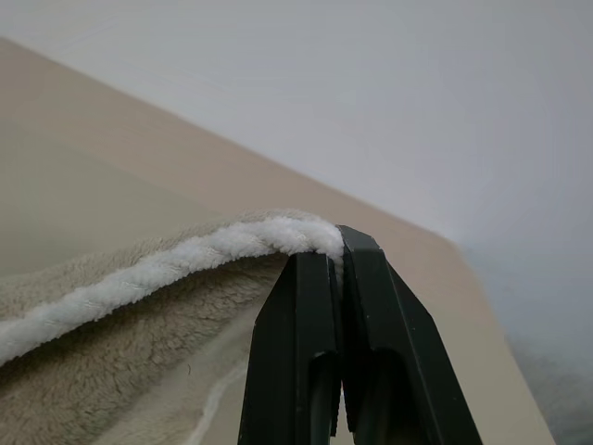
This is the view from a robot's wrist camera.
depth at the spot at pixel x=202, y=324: 8 centimetres
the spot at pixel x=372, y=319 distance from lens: 6 centimetres
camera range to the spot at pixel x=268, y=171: 56 centimetres
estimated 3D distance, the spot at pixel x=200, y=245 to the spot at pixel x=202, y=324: 2 centimetres
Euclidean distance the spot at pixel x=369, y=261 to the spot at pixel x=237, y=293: 3 centimetres
